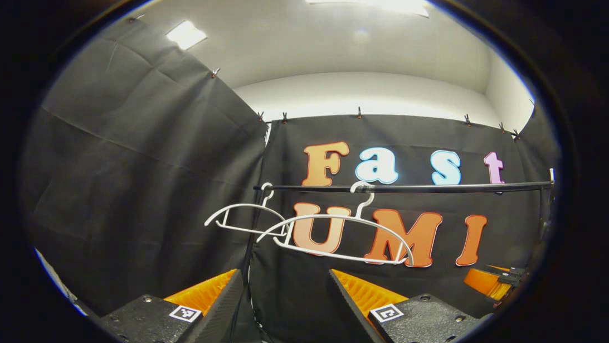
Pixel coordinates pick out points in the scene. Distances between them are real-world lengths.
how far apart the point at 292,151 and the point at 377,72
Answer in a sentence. The segment joining the point at 292,151 and the point at 377,72 has a length of 2.11 metres.
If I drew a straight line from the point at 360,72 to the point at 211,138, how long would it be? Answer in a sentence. The vector from the point at 360,72 to the point at 211,138 has a length of 2.43 metres.
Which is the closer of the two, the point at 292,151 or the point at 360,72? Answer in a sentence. Between the point at 292,151 and the point at 360,72, the one that comes first in depth is the point at 292,151.
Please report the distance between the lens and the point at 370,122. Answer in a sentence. The camera is separated from the point at 370,122 by 1.09 metres.
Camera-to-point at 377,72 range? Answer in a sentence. In this image, the depth of the point at 377,72 is roughly 2.10 metres.
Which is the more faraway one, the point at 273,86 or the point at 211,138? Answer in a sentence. Measured from the camera, the farther of the point at 273,86 and the point at 211,138 is the point at 273,86.
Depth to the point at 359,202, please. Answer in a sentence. Looking through the camera, the point at 359,202 is about 0.88 metres away.
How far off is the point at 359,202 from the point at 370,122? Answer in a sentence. As the crow flies, the point at 370,122 to the point at 359,202 is 0.61 metres.
